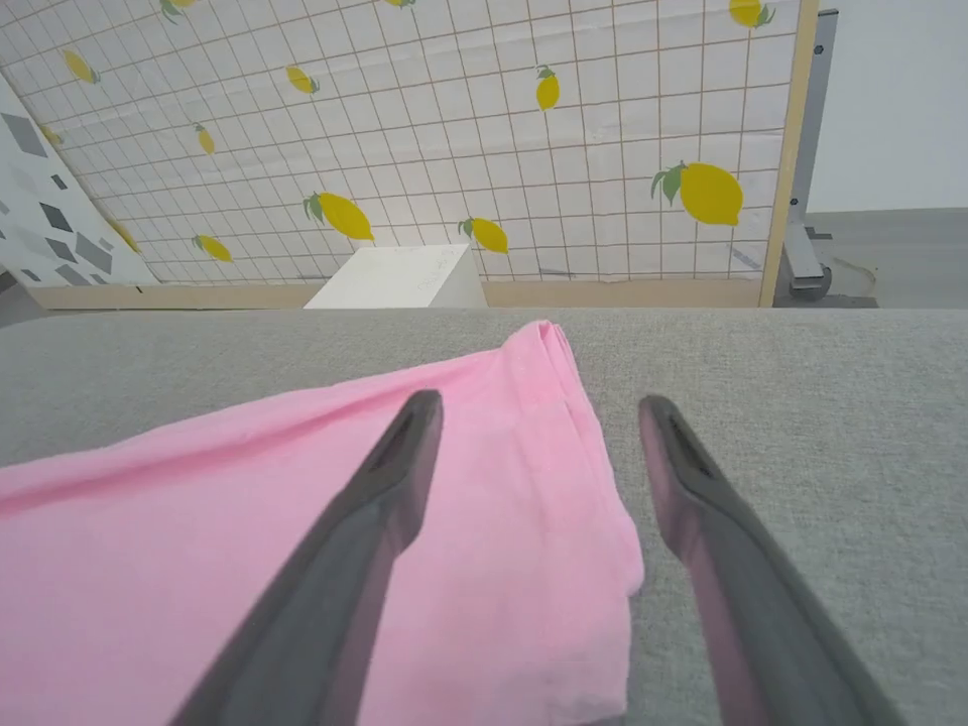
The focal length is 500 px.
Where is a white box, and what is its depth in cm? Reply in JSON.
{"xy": [401, 277], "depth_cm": 78.0}
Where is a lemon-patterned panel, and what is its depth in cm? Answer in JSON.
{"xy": [482, 131], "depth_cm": 69.1}
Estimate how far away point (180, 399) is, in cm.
26.5
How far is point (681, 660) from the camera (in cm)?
13.0
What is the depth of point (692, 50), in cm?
56.2
